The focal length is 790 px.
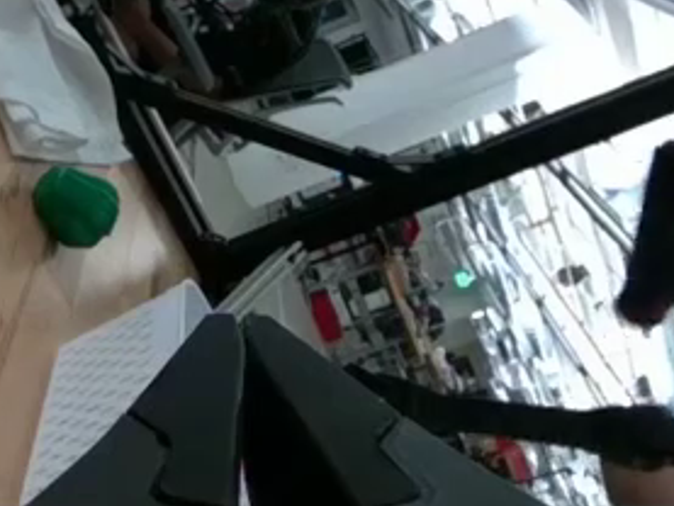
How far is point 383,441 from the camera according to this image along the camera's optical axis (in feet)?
0.236

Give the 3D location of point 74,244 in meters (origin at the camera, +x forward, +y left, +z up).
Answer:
(0.487, 0.169, 0.005)

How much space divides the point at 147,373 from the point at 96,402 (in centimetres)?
3.2

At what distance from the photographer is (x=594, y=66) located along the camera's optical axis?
414.4cm

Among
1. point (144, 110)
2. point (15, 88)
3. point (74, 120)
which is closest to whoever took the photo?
point (15, 88)

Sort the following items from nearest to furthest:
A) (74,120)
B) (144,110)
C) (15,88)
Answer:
(15,88)
(74,120)
(144,110)

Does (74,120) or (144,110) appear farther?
(144,110)

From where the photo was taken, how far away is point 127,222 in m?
0.645

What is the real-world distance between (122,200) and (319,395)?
24.00 inches

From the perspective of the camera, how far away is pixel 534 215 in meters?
4.432

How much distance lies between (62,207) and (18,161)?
42mm

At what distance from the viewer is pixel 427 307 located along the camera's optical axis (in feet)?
14.427

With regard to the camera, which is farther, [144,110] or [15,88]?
[144,110]

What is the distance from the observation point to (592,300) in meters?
4.397

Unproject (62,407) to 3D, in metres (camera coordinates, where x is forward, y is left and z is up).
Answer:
(0.388, 0.141, -0.080)

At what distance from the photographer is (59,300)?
46.0 centimetres

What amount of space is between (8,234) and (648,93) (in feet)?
1.911

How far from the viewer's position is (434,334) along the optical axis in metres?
4.390

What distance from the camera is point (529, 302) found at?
440.7cm

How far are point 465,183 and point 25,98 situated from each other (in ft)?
1.477

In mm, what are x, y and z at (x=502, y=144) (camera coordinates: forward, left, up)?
(781, -149, 103)
